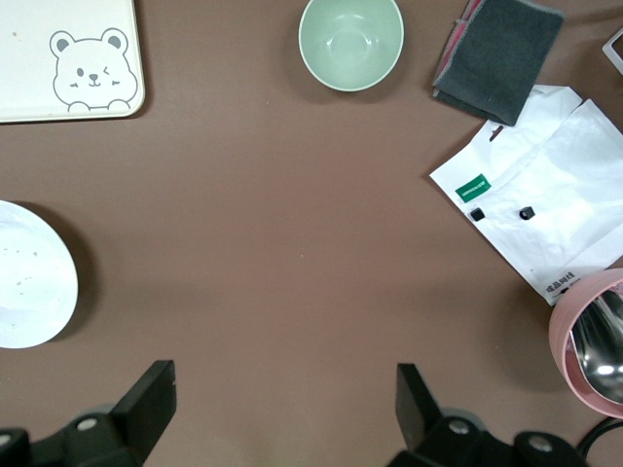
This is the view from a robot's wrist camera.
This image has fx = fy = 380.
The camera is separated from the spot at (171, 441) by 625 millimeters.
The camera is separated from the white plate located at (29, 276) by 561 millimeters.
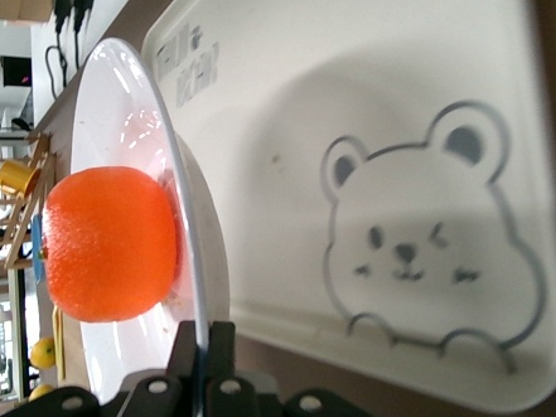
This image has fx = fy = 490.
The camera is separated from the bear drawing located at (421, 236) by 212 millimeters.
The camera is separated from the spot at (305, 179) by 277 millimeters.
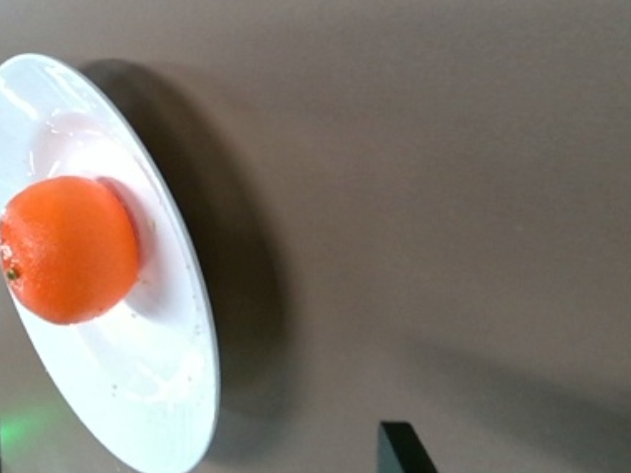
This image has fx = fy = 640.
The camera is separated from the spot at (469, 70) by 180 millimeters.
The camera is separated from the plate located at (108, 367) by 374 millimeters.
